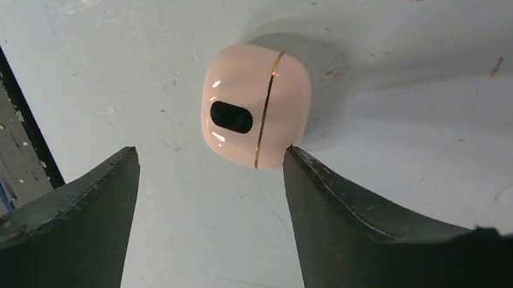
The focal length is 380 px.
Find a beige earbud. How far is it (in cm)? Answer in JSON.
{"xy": [256, 95], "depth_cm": 14.8}
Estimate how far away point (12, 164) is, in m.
0.270
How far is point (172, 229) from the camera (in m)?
0.236
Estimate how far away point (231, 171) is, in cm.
19.8
